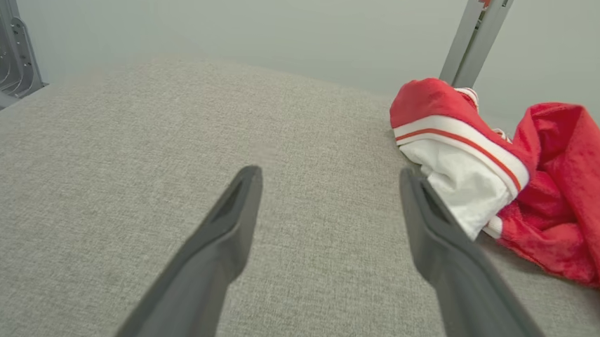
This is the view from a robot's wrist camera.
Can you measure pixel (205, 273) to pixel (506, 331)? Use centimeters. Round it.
Roughly 6cm.
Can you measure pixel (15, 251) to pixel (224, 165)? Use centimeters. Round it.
Roughly 13cm.
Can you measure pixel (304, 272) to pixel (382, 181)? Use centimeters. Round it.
Roughly 11cm.
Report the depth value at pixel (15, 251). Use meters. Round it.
Approximately 0.20m.
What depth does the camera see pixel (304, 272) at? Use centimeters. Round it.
20cm from the camera.
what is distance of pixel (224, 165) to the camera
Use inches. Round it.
Roughly 11in from the viewpoint.
